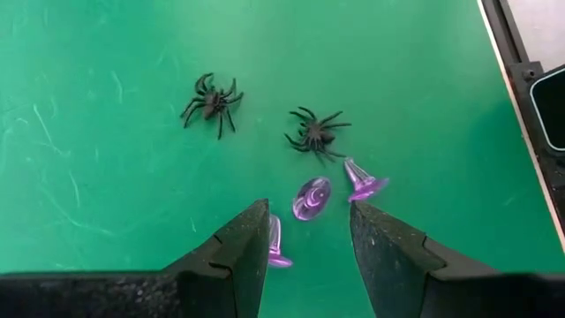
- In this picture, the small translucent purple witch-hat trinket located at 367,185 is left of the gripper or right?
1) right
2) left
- 1)
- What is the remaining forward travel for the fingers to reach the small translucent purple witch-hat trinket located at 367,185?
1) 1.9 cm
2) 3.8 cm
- 2)
